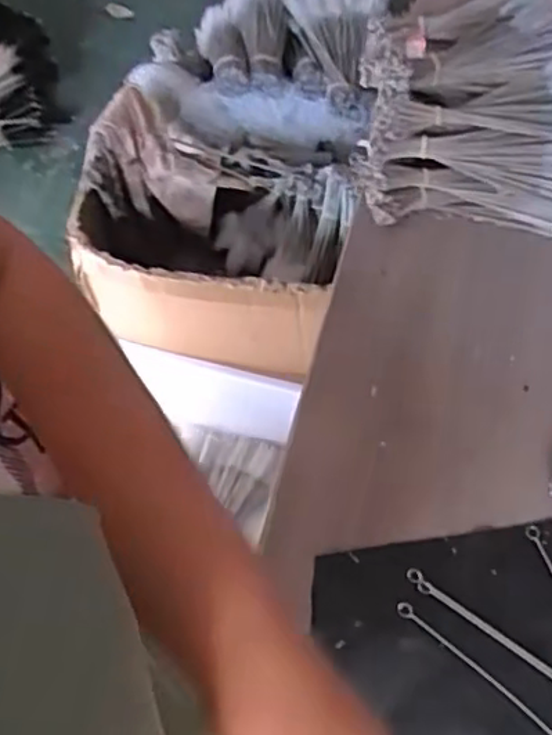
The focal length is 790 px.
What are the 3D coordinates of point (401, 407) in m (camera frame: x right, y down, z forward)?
(0.108, 0.034, 0.659)

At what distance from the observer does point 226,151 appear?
124.2 centimetres

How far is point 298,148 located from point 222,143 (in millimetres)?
126

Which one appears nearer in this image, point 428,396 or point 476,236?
point 428,396

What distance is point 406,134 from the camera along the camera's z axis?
73.4cm

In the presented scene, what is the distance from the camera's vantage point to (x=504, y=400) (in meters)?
0.656

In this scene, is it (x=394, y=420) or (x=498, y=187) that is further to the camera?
(x=498, y=187)

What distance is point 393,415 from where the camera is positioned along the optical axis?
65.3 cm

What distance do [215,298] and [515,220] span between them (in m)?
0.436

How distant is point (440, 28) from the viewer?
2.884ft

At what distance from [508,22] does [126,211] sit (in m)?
0.603

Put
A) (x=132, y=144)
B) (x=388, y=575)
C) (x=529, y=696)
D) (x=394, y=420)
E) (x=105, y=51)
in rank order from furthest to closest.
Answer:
(x=105, y=51)
(x=132, y=144)
(x=394, y=420)
(x=388, y=575)
(x=529, y=696)

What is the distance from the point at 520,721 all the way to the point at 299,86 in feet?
3.172

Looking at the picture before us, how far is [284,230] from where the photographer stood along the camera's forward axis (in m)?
1.237

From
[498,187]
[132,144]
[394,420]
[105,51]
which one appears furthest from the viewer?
[105,51]

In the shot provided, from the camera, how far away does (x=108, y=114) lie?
1186 mm

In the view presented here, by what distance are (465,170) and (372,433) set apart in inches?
10.92

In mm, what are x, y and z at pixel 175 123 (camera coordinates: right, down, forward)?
(-149, -380, 1320)

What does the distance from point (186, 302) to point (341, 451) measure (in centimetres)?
50.3

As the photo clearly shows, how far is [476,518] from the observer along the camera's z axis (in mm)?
614

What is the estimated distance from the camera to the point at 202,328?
1.142 m

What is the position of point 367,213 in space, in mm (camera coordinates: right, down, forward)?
(91, -146, 766)

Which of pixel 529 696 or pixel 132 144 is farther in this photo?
pixel 132 144
